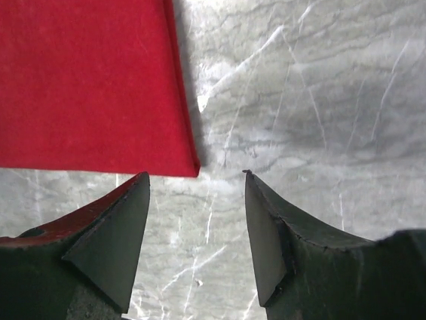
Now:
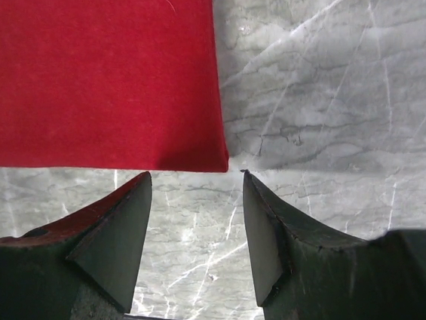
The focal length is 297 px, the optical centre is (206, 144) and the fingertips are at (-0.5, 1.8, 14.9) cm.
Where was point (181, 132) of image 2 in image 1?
[161, 143]
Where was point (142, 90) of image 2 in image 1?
[131, 111]
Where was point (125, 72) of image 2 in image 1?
[119, 96]
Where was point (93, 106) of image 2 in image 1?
[98, 122]
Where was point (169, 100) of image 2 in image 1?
[150, 118]
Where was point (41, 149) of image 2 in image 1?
[61, 155]
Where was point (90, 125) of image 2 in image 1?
[96, 137]
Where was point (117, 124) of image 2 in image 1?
[114, 137]
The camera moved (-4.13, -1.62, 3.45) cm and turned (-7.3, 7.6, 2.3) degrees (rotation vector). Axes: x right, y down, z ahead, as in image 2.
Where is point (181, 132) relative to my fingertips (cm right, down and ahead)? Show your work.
Match in image 1: (161, 143)
Lens distortion: small
With the camera's turn undone = (161, 143) rotated by (7.3, -7.6, -2.3) degrees = (118, 107)
Parallax in x = 118 - 181 = -63 px
Pixels from centre = 118 - 206 = -88 px
Depth = (focal length * move right - pixels from centre * move ahead) / parallax = (297 * (-4.13) - (-88) * 3.45) / (-63) = (-1226.61 - (-303.6)) / (-63) = -923.01 / (-63) = 14.7 cm
Right of the camera = (x - centre x) * depth / focal length = (181 - 206) * 14.7 / 297 = -1.2 cm
Down from the camera = (y - centre y) * depth / focal length = (132 - 144) * 14.7 / 297 = -0.6 cm
From the fingertips = (right, down, depth) - fingertips = (-1.2, -0.6, 14.7) - (-0.5, 1.8, 14.9) = (-0.7, -2.4, -0.2) cm
Is that point where the fingertips would close? no
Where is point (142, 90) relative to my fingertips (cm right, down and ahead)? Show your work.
Match in image 1: (131, 111)
Lens distortion: small
With the camera's turn undone = (131, 111) rotated by (7.3, -7.6, -2.3) degrees = (83, 74)
Parallax in x = 83 - 142 = -59 px
Pixels from centre = 83 - 206 = -123 px
Depth = (focal length * move right - pixels from centre * move ahead) / parallax = (297 * (-4.13) - (-123) * 3.45) / (-59) = (-1226.61 - (-424.35)) / (-59) = -802.26 / (-59) = 13.6 cm
Right of the camera = (x - centre x) * depth / focal length = (142 - 206) * 13.6 / 297 = -2.9 cm
Down from the camera = (y - centre y) * depth / focal length = (90 - 144) * 13.6 / 297 = -2.5 cm
From the fingertips = (right, down, depth) - fingertips = (-2.9, -2.5, 13.6) - (-0.5, 1.8, 14.9) = (-2.4, -4.3, -1.3) cm
Is that point where the fingertips would close? no
